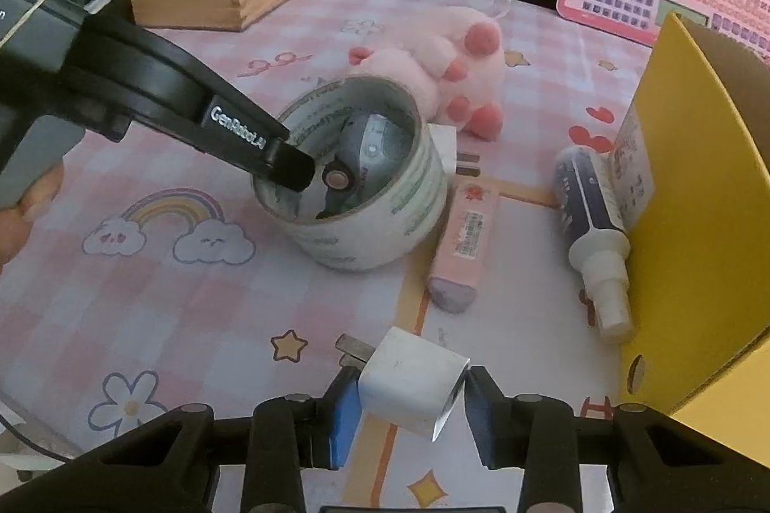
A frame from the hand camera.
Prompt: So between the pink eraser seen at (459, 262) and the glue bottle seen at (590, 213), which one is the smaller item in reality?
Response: pink eraser

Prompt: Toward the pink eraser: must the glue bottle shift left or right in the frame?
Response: left

